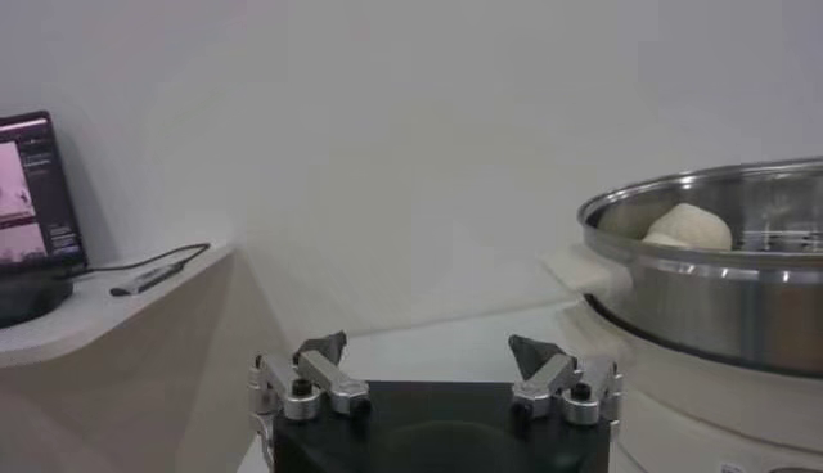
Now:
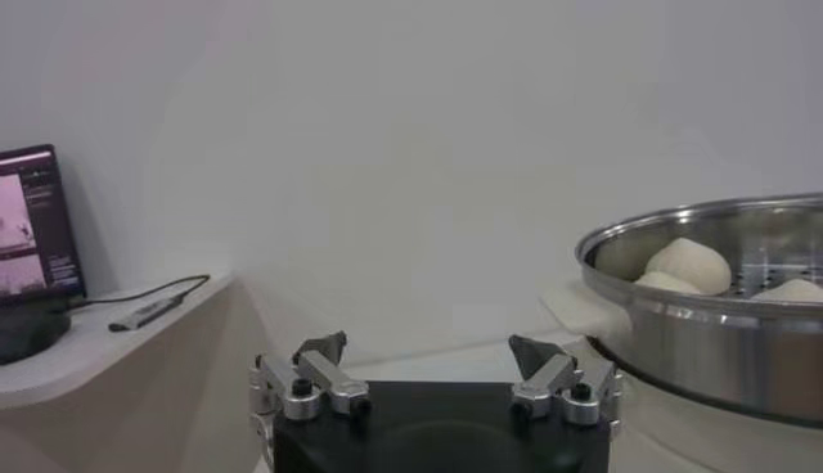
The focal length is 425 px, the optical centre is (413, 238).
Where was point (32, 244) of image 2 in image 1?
[32, 213]
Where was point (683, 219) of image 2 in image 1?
[686, 185]
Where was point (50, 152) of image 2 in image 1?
[46, 119]
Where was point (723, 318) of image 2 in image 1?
[724, 271]
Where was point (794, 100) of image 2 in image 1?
[804, 68]
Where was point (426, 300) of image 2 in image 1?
[426, 270]
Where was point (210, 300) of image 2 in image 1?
[210, 268]
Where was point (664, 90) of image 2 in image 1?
[670, 57]
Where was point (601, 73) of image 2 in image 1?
[606, 39]
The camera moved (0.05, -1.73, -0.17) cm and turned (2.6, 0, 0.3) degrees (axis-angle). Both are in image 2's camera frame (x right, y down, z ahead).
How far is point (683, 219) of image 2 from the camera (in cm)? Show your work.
In image 1: (686, 185)
Lens distortion: small
Corrected for the turn = (686, 185) rotated by (-2.6, 0, -0.3) degrees = (684, 203)
Parallax in y = 203 - 219 = -16 px
Pixels from centre = 203 - 238 = -35 px
Depth = (focal length * move down - pixels from centre * move ahead) / parallax = (425 * (-1.73) - (-35) * (-0.17)) / (-16) = (-735.25 - 5.95) / (-16) = -741.2 / (-16) = 46.3 cm
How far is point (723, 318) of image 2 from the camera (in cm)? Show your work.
In image 1: (724, 271)
Lens distortion: small
Corrected for the turn = (724, 271) rotated by (-2.6, 0, -0.3) degrees = (726, 289)
Parallax in y = 289 - 318 = -29 px
Pixels from centre = 289 - 238 = 51 px
Depth = (focal length * move down - pixels from centre * move ahead) / parallax = (425 * (-1.73) - 51 * (-0.17)) / (-29) = (-735.25 - (-8.67)) / (-29) = -726.58 / (-29) = 25.1 cm
